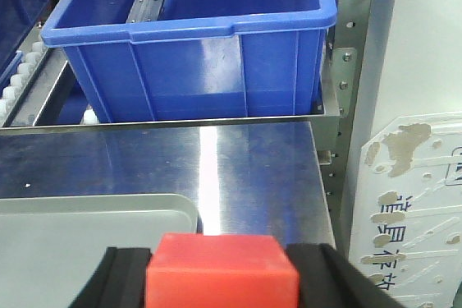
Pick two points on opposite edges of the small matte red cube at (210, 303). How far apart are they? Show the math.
Real size ≈ 3.3 cm
Edges: (145, 303), (298, 303)
Apparent size = 298 - 145 = 153 px
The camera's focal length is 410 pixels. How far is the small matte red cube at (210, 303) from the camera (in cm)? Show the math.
Distance = focal length × real size / apparent size = 410 × 3.3 / 153 = 8.8 cm
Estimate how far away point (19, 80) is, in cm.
72.5
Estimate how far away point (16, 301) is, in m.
0.379
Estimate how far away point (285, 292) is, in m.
0.089
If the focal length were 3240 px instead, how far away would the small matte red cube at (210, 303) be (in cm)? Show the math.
Distance = focal length × real size / apparent size = 3240 × 3.3 / 153 = 69.9 cm
